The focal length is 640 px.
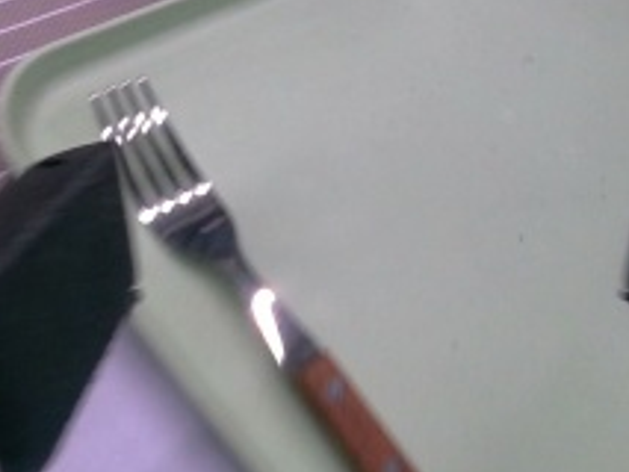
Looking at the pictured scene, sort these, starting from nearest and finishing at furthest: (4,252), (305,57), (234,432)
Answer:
(4,252) < (234,432) < (305,57)

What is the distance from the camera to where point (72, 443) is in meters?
0.17

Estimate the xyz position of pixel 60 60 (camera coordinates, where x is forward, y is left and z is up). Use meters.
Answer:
(0.214, 0.083, 0.058)

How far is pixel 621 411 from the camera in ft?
0.70

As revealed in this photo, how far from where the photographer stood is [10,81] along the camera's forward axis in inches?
7.97

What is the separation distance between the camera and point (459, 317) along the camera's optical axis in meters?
0.21

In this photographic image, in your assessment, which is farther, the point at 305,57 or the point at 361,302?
the point at 305,57

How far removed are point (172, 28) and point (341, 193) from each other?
0.09 meters

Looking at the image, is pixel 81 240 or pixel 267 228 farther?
pixel 267 228

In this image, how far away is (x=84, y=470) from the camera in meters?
0.17

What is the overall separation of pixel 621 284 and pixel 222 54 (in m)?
0.17

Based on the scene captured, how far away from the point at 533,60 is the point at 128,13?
0.17 m

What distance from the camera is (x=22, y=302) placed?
74 mm

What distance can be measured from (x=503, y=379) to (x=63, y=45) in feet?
0.59

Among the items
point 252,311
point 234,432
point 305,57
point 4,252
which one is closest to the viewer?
point 4,252

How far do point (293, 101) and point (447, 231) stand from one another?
0.07m

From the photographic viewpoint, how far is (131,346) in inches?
7.34

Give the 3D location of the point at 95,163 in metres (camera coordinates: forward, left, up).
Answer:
(0.092, 0.031, 0.010)

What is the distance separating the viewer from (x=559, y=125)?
0.27m

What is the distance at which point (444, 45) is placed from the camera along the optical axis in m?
0.28

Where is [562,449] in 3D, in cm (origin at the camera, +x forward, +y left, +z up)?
(20.2, -8.0, -6.9)

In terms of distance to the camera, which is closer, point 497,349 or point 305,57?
point 497,349

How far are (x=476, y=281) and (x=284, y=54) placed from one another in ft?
0.37
